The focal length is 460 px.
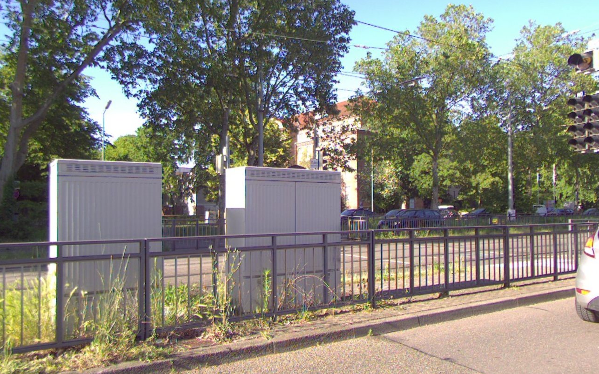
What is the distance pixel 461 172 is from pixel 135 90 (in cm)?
4845

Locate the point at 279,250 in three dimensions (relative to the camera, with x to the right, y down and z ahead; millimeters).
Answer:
(-230, 704, 5239)

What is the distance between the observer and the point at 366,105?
38.6 m

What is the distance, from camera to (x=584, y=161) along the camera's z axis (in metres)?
56.9

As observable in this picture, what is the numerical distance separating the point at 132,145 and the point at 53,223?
67042 millimetres

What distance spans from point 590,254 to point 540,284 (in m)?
1.98

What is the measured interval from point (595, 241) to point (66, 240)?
5.64 meters

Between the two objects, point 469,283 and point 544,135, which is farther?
point 544,135

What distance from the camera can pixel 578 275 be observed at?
5.57 m

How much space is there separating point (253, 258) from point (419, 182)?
6028 cm

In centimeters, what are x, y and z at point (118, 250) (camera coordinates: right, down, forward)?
(-176, 59, 433)

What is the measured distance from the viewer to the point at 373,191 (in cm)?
5900

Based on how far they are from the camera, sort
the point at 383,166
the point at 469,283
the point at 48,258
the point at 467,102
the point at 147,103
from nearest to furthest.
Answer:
the point at 48,258 < the point at 469,283 < the point at 147,103 < the point at 467,102 < the point at 383,166

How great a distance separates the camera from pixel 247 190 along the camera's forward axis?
5.18 meters

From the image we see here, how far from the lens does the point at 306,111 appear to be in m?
28.9

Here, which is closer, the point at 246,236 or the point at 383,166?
the point at 246,236

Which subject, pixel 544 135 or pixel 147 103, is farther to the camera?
pixel 544 135

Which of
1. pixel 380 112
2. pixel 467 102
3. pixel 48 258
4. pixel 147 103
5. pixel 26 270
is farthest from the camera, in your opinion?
pixel 467 102

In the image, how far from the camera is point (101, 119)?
1315 inches

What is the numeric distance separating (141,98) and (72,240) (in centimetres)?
2077

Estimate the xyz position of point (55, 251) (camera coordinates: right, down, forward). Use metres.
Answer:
(-2.05, 0.52, 3.71)

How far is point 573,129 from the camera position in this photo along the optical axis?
32.8ft

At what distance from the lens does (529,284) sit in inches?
289
